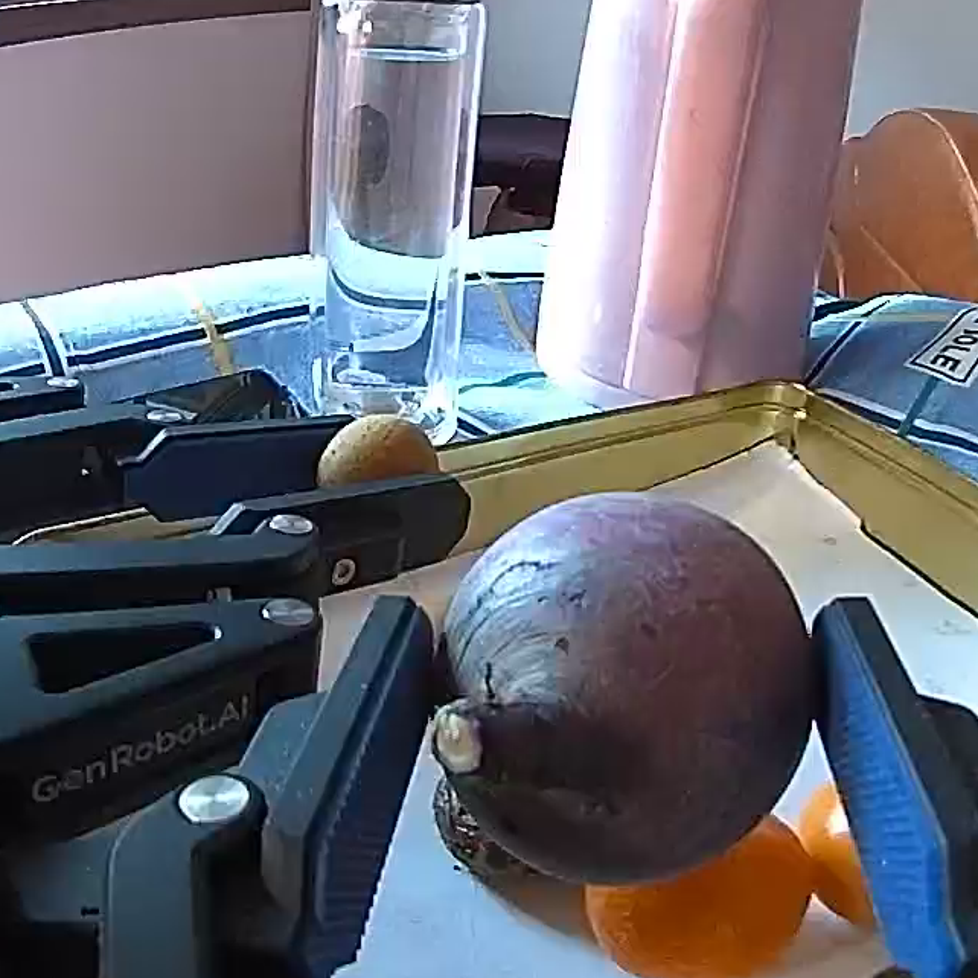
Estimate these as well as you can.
Prompt: A graduated filter darkens the photo progressively toward its bottom edge. Which of the dark brown fruit at column 625, row 721 or the pink jug gets darkened more?
Response: the dark brown fruit

Prompt: Considering only the pink jug and the dark brown fruit at column 625, row 721, is the pink jug in the foreground or the background?
Response: the background

Prompt: Where, right or left, would the pink jug be in a top-bottom flipped copy of the picture?
Response: right

Prompt: With y growing downward, would a filter keeping objects whose y is smaller than the y of the pink jug keep the dark brown fruit at column 625, row 721?
Response: no

